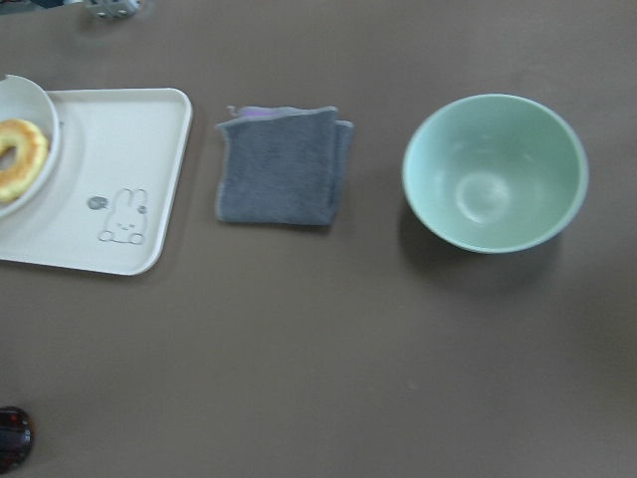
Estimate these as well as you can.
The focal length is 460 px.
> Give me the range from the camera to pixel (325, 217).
433 mm
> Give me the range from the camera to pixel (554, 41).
433 mm
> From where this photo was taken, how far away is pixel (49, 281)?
515 mm
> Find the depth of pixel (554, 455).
343 mm
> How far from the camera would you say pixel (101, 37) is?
602 mm
